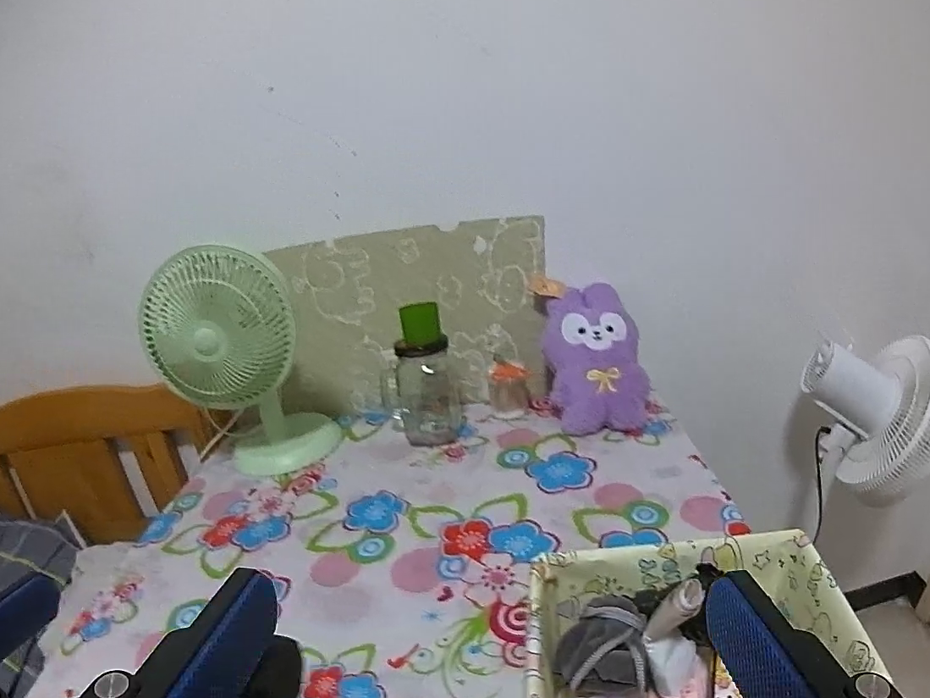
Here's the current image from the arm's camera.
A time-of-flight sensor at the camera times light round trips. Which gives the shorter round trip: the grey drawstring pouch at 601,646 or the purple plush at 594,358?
the grey drawstring pouch
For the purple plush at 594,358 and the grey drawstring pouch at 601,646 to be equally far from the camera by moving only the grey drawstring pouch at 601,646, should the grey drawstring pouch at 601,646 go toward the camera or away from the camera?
away from the camera
